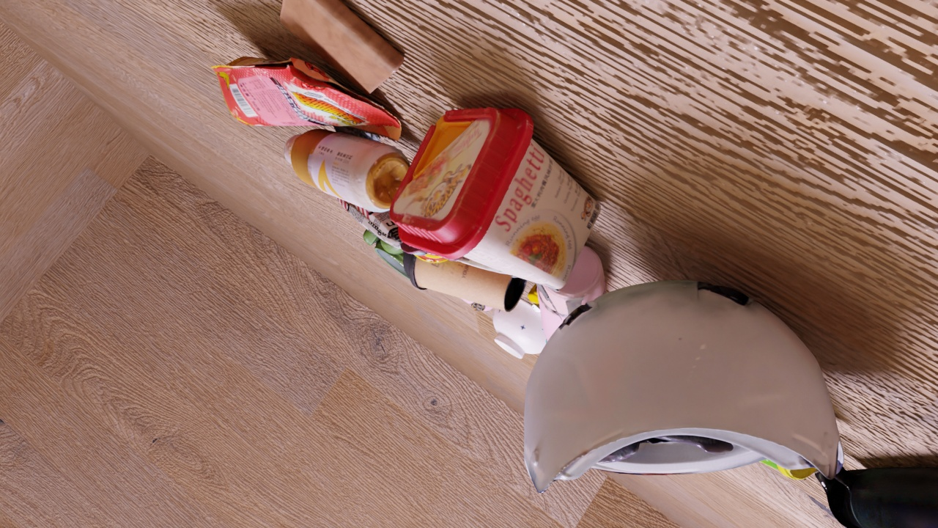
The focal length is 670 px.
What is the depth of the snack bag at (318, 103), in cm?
66.9
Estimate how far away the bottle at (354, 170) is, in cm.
71.5
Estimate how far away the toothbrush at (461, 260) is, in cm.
64.3
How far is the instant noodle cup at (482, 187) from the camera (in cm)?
51.5
